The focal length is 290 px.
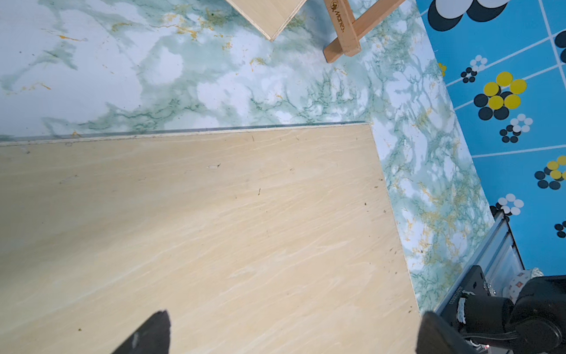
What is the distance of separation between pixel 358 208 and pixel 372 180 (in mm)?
50

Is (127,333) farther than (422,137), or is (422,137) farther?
(422,137)

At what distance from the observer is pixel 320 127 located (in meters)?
0.351

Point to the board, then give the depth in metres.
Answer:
(127, 255), 0.209 metres

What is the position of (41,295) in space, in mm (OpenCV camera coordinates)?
(-143, 65, 179)

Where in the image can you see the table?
(38, 53)

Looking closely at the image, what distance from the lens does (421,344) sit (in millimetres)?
94

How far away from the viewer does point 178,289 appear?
22.4 cm

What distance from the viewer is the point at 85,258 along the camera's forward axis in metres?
0.195

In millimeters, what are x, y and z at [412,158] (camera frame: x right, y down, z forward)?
(214, -29, 477)

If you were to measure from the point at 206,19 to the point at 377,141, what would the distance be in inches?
10.81

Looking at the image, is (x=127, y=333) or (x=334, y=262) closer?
(x=127, y=333)

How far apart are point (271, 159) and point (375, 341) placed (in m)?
0.227

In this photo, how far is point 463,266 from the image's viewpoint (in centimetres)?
50.8

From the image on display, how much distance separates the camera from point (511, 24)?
0.558 m

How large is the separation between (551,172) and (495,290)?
25.5 cm

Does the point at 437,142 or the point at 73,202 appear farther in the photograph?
the point at 437,142

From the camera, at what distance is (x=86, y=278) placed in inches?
7.59

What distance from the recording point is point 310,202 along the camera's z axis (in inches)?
12.53
